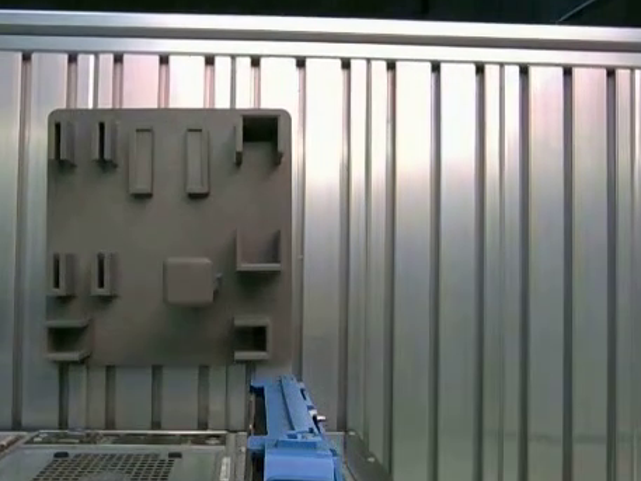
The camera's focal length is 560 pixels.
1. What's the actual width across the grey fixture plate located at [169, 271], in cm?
Approx. 20.5 centimeters
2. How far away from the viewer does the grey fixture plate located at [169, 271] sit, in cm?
Approx. 33.2 centimeters
